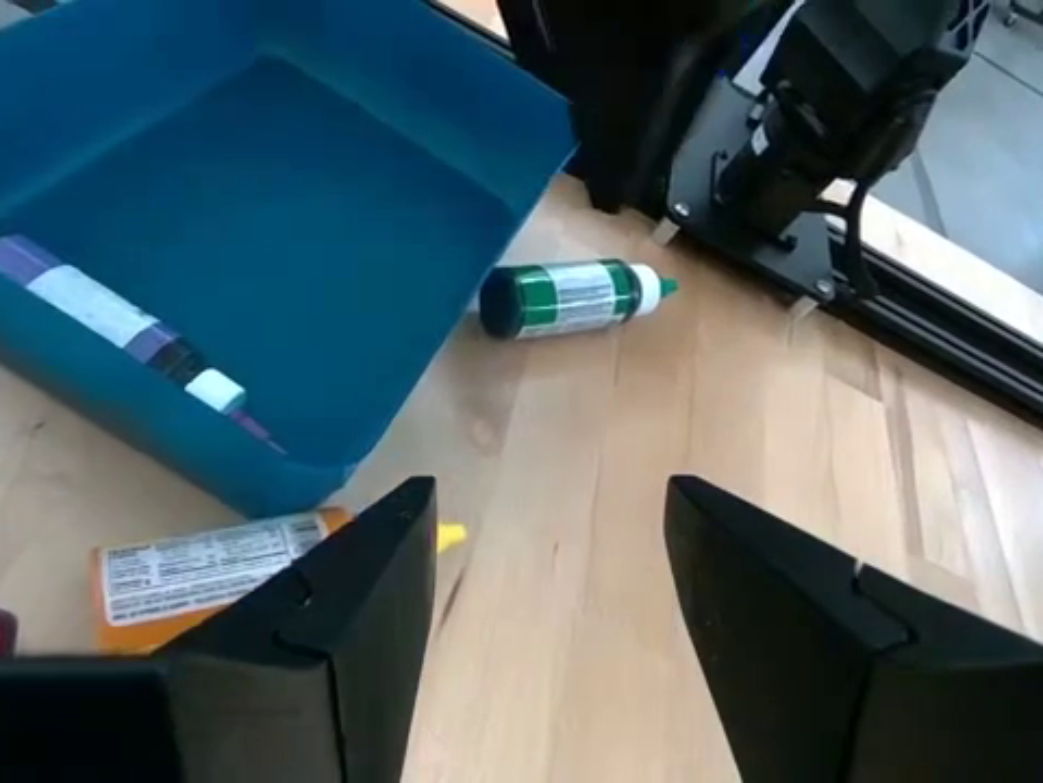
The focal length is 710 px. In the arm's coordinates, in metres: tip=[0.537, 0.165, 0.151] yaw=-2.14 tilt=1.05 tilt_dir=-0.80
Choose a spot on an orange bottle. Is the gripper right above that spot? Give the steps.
Orange bottle: pixel (218, 570)
Where the gripper would land: (343, 719)
Gap right in the image ≈ -0.049 m
Gap up in the image ≈ 0.028 m
Image right, in the arm's axes = (cos(yaw), sin(yaw)) = (cos(-2.14), sin(-2.14)) = (-0.539, -0.842)
Image up, in the arm's axes = (-sin(yaw), cos(yaw)) = (0.842, -0.539)
Move = gap right × image right + gap up × image up = -0.049 × (-0.539, -0.842) + 0.028 × (0.842, -0.539) = (0.050, 0.026) m
Target = tip + move = (0.537, 0.165) + (0.050, 0.026) = (0.587, 0.191) m
Distance to move = √(0.050² + 0.026²) = 0.056 m
Lined up (within 0.02 m)? 0.056 ≥ 0.02, so no
